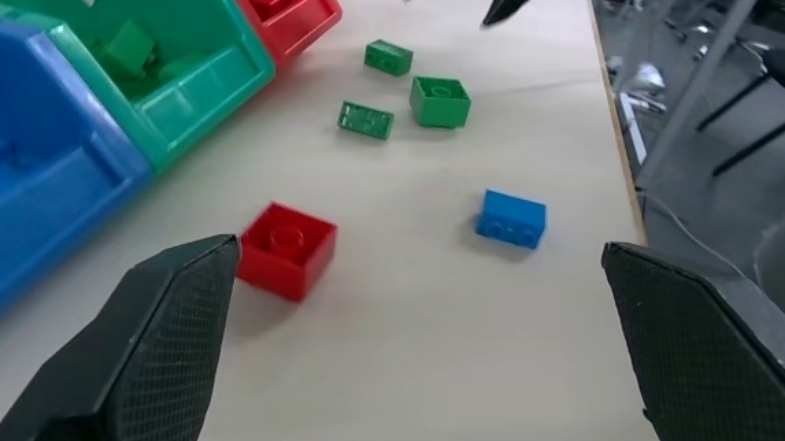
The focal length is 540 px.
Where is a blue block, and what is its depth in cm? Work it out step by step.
Location: (511, 219)
Endpoints: (481, 211), (544, 228)
Apparent size = √((544 − 481)² + (228 − 211)²) = 65 px
Real size ≈ 3.0 cm
Depth = focal length × real size / apparent size = 540 × 3.0 / 65 = 24.9 cm
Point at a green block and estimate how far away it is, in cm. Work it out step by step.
Location: (437, 100)
Endpoints: (410, 100), (470, 105)
Apparent size = √((470 − 410)² + (105 − 100)²) = 60 px
Real size ≈ 3.9 cm
Depth = focal length × real size / apparent size = 540 × 3.9 / 60 = 35.1 cm
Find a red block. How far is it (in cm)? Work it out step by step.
Location: (289, 247)
Endpoints: (270, 291), (300, 212)
Apparent size = √((300 − 270)² + (291 − 212)²) = 85 px
Real size ≈ 3.4 cm
Depth = focal length × real size / apparent size = 540 × 3.4 / 85 = 21.6 cm
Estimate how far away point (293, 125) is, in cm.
31.8
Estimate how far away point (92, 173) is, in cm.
19.7
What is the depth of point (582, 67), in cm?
45.7
